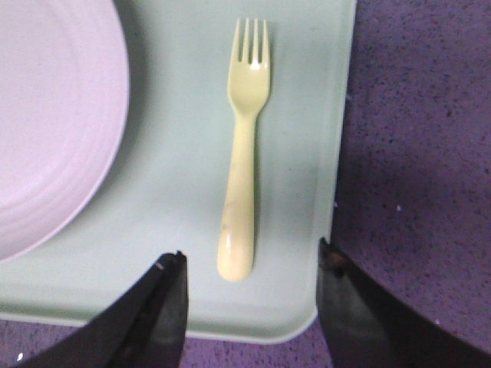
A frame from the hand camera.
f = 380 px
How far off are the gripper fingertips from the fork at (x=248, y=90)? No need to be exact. About 14 centimeters
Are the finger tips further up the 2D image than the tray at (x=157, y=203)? No
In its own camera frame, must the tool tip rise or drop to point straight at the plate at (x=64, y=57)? Up
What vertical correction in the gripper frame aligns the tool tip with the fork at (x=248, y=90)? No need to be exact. 4 centimeters up
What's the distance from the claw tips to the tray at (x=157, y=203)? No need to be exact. About 13 centimeters
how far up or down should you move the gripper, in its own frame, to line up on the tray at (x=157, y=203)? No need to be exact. 3 centimeters down
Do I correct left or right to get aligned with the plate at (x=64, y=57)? Left
